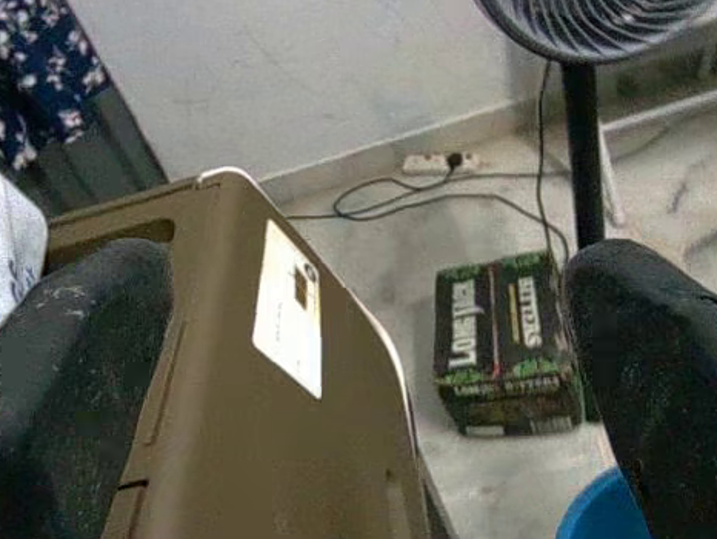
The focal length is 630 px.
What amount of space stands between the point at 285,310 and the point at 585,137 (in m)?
0.58

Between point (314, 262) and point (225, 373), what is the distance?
143mm

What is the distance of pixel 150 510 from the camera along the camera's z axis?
0.20m

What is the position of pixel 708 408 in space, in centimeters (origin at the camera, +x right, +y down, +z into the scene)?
(3.7, 1.5, 6.9)

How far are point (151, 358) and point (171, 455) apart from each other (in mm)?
137

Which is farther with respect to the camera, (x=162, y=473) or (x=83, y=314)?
(x=162, y=473)

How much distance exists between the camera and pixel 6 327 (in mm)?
65

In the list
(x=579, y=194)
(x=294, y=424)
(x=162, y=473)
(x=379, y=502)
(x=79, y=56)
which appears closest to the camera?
(x=162, y=473)

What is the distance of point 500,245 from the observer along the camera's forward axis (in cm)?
123.8

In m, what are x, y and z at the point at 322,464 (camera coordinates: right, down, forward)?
(-0.017, 0.089, 0.290)

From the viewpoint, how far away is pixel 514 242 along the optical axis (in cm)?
123.6

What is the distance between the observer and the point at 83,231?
0.36 metres

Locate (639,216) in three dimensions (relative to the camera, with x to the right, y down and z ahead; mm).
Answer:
(521, -100, 1191)

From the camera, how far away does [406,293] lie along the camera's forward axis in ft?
3.99

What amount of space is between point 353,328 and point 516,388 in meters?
0.54

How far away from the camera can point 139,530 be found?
198 mm

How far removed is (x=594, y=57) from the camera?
583 mm

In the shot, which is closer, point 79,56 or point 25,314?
point 25,314

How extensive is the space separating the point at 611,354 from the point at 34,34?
3.608ft

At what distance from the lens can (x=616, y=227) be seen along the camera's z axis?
46.82 inches

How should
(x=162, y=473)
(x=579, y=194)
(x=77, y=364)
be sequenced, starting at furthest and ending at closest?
(x=579, y=194), (x=162, y=473), (x=77, y=364)

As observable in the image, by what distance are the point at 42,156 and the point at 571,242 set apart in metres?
0.95

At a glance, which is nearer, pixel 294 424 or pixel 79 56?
pixel 294 424
